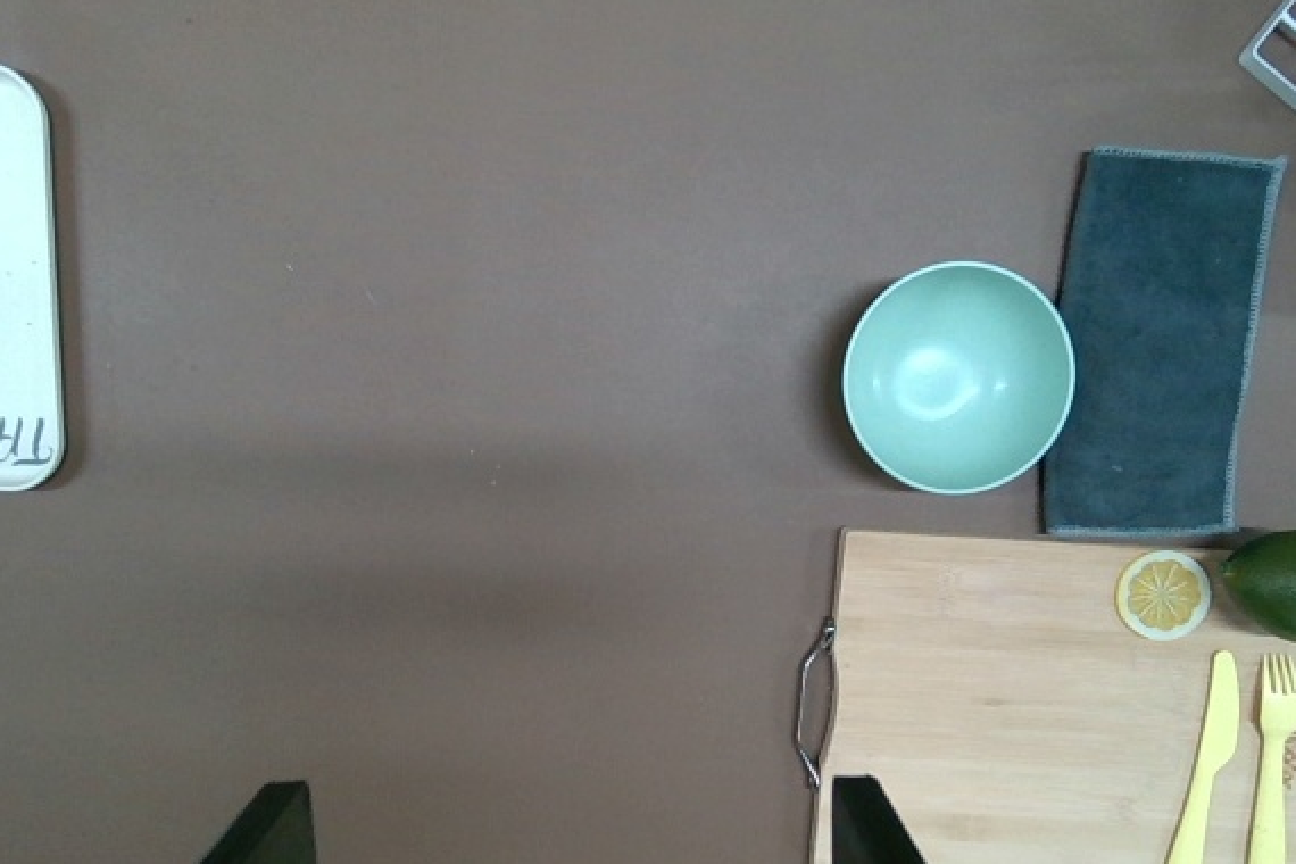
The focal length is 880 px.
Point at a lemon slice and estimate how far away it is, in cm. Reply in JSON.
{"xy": [1165, 594], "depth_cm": 55.2}
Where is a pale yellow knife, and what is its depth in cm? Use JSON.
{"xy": [1222, 712], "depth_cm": 56.3}
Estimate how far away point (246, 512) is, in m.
0.57
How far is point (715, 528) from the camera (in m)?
0.57
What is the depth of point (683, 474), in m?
0.56
